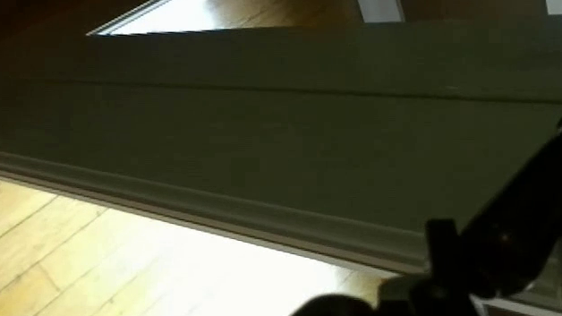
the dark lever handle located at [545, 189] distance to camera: 0.158 m
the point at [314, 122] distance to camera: 0.378 m
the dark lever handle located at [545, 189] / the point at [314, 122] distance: 0.226 m
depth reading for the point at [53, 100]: 0.594 m
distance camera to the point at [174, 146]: 0.425 m
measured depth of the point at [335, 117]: 0.372 m
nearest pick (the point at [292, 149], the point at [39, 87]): The point at [292, 149]
